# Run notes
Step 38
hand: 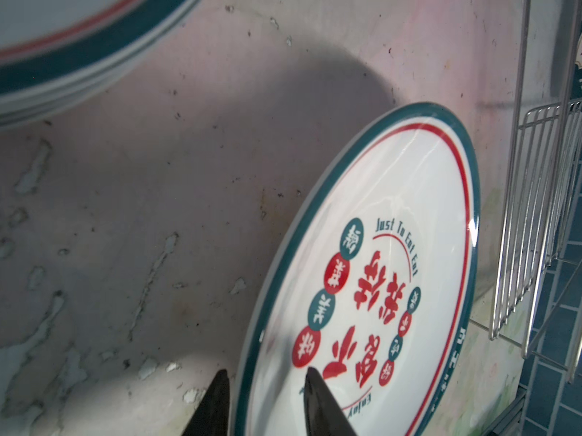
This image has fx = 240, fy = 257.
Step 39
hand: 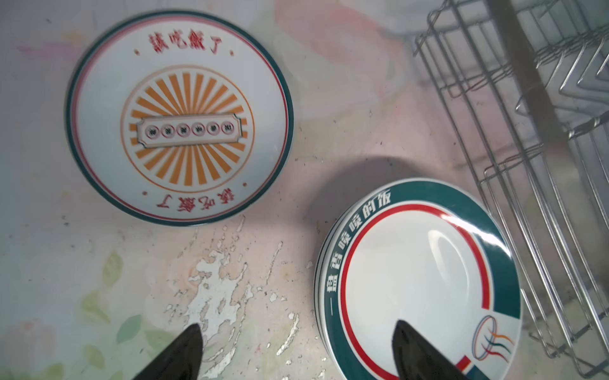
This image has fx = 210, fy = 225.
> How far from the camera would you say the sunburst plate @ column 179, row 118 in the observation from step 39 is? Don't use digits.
nineteen centimetres
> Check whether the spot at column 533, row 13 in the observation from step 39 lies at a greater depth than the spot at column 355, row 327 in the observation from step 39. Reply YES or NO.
YES
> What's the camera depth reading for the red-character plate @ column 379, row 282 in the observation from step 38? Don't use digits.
fifteen centimetres
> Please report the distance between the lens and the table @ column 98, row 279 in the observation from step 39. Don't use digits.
twenty centimetres
